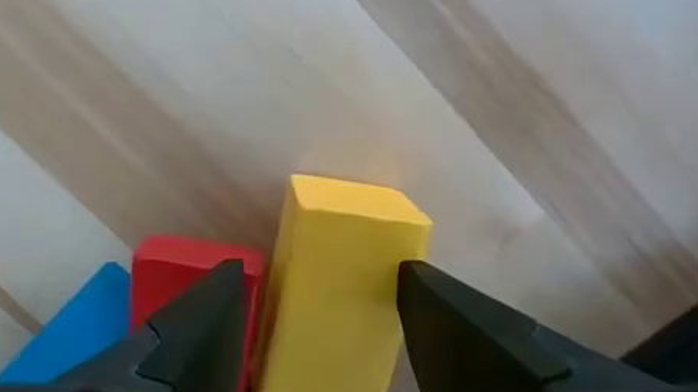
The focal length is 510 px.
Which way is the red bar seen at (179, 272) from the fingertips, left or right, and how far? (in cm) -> 3.1 to the left
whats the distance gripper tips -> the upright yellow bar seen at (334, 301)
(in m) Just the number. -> 0.005
